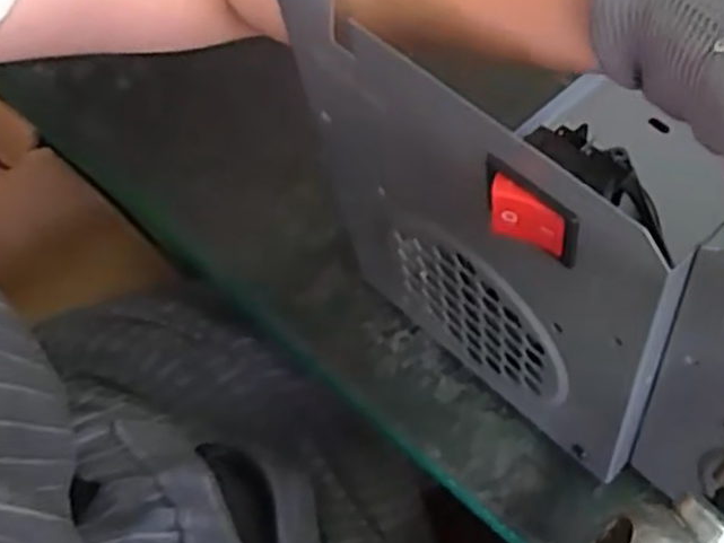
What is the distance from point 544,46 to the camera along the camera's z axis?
0.779 ft

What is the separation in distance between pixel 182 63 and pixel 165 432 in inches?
8.14

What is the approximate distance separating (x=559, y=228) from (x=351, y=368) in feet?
0.66

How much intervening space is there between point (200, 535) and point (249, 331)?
0.569 ft

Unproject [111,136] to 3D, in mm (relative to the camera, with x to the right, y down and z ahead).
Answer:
(-123, -72, 505)

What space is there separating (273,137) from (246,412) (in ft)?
0.56

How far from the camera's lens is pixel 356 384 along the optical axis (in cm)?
41.1

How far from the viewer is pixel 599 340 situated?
264mm

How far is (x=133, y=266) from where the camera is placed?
70.5 centimetres

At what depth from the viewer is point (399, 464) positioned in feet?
1.86

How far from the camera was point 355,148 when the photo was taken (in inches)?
12.34

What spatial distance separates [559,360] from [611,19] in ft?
0.46

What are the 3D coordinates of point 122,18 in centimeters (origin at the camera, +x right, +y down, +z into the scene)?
(-7.8, -9.0, 33.6)

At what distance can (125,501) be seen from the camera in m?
0.41

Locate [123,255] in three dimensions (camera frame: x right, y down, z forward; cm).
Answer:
(-16.2, -1.3, 70.6)

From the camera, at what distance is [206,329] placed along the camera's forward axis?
22.73 inches

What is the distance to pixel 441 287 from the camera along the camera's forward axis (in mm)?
342
